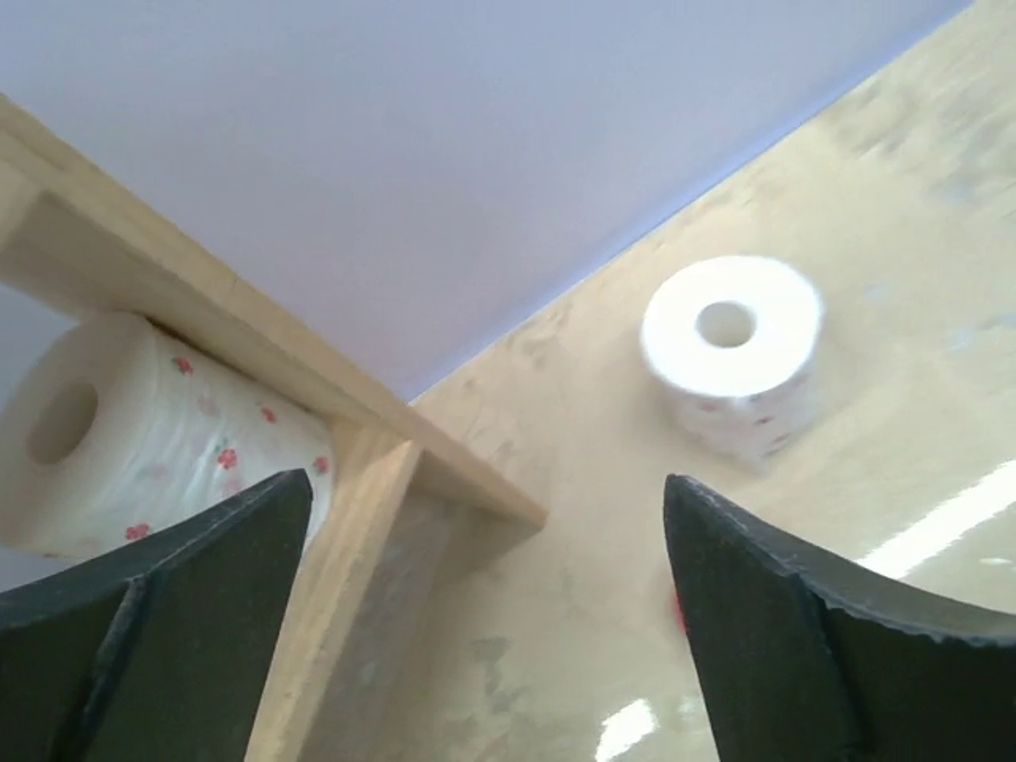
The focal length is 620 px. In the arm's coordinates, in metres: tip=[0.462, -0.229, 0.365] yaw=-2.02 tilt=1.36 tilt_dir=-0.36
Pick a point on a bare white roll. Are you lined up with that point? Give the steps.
Bare white roll: at (732, 329)
Where the gripper would land, going straight down: (704, 640)
Gap right in the picture ≈ 0.061 m
Gap up in the picture ≈ 0.176 m
Picture right, in the arm's axes = (cos(yaw), sin(yaw)) = (cos(-2.02), sin(-2.02)) = (-0.434, -0.901)
Picture up, in the arm's axes = (-sin(yaw), cos(yaw)) = (0.901, -0.434)
Move = gap right * picture right + gap up * picture up = 0.061 * (-0.434, -0.901) + 0.176 * (0.901, -0.434) = (0.132, -0.131) m
New position = tip + move = (0.462, -0.229) + (0.132, -0.131) = (0.594, -0.360) m
Distance to move = sqrt(0.132^2 + (-0.131)^2) = 0.186 m
Lined up (within 0.02 m)? 0.186 >= 0.02, so no
